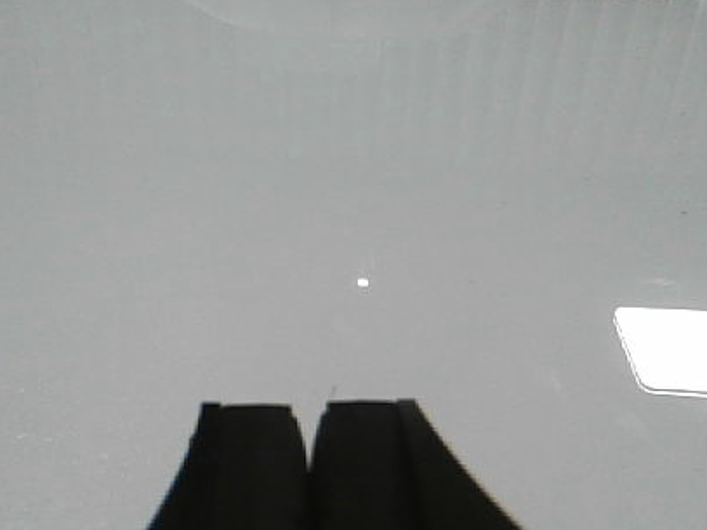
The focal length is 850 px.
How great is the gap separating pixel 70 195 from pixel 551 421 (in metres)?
0.28

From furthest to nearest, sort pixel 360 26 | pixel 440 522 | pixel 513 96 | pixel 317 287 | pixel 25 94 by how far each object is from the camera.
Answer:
pixel 360 26 > pixel 513 96 > pixel 25 94 > pixel 317 287 > pixel 440 522

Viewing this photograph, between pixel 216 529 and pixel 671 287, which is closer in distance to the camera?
pixel 216 529

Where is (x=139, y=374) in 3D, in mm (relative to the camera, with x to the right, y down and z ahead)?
(-89, 46, 355)

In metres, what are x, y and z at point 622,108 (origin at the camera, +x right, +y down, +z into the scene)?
(0.187, -0.109, 0.608)

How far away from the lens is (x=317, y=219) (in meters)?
0.46

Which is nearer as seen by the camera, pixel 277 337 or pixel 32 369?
pixel 32 369

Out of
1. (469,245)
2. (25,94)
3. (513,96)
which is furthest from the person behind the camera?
(513,96)

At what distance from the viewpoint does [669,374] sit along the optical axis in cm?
37.9

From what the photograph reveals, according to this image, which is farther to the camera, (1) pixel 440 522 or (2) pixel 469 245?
(2) pixel 469 245

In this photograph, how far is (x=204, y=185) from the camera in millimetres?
488

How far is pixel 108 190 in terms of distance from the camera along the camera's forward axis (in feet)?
1.56

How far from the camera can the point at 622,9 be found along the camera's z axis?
0.80m

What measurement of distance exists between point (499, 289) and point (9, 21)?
1.634 feet

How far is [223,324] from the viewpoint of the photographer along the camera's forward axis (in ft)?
1.26

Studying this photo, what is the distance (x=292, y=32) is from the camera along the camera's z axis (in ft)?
2.32

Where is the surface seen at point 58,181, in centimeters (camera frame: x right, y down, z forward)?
(-17.0, -4.8, 48.2)

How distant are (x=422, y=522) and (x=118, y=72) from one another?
58.6 cm

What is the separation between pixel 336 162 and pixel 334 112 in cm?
7.4

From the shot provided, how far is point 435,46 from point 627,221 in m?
0.28

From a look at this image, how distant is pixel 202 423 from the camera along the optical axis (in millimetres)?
106

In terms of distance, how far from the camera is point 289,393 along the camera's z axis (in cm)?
35.2

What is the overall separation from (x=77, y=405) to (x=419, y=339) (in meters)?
0.15
